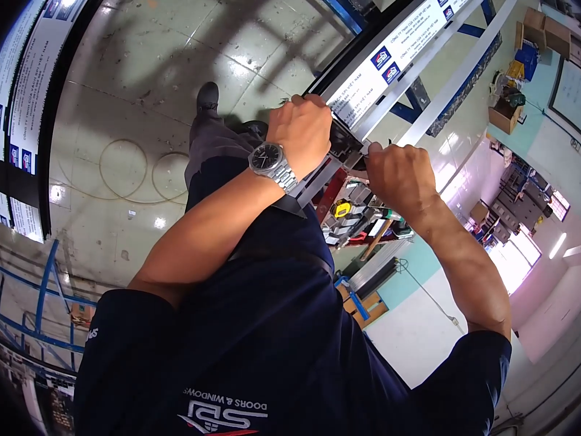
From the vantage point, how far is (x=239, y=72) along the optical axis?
0.889m

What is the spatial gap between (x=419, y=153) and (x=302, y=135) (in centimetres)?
15.6

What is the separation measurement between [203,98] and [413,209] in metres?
1.028

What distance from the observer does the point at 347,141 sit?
0.353 meters

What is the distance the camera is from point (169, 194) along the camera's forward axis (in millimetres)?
1204

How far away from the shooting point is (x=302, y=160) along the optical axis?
0.257 meters

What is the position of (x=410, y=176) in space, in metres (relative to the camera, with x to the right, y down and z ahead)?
(0.147, -0.051, 0.241)

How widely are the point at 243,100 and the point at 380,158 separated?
38.69 inches

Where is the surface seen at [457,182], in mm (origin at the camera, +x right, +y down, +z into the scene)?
(3433, -709, 3598)

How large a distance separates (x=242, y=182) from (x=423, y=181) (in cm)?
21.8

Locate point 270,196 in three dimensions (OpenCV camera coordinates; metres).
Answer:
(-0.023, -0.025, 0.255)

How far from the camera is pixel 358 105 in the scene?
0.343m

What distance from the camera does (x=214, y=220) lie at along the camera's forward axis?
9.24 inches

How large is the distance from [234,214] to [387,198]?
0.620 ft

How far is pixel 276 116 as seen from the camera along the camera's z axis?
0.256 metres

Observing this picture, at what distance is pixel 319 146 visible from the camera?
0.264m

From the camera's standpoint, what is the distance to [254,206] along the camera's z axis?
0.251 meters
